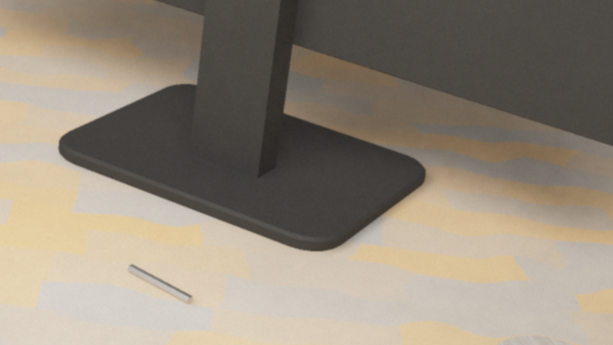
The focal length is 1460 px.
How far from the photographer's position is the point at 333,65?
48.48 inches

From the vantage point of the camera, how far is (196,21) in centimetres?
128.5

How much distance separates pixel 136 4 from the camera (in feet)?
4.285

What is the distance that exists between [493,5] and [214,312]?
0.252 m

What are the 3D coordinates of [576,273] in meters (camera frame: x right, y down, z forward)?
(0.175, 0.065, 0.940)

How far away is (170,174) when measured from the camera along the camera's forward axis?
0.971 m

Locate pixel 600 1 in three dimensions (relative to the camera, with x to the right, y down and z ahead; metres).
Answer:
(0.173, -0.100, 0.854)

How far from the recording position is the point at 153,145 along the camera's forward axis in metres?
1.011

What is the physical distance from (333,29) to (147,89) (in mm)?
229

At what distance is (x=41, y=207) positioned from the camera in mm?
926

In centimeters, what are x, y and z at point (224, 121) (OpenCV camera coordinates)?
(-5.5, -3.4, 98.2)

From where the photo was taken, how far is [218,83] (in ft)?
3.198

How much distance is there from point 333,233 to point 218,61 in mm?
143

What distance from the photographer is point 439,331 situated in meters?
0.850

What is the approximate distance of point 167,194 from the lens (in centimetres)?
95.5
